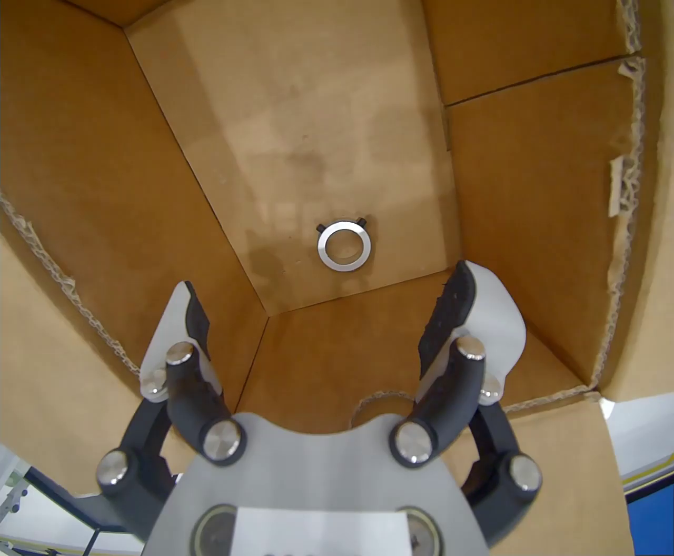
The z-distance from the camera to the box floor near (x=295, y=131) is 21cm.
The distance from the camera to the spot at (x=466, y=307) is 8cm.
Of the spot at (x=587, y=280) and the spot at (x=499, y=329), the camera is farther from the spot at (x=587, y=280).
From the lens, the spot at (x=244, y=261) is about 26cm away.
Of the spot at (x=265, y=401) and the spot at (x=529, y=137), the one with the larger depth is the spot at (x=265, y=401).
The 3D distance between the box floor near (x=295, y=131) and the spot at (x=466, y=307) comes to 19cm.
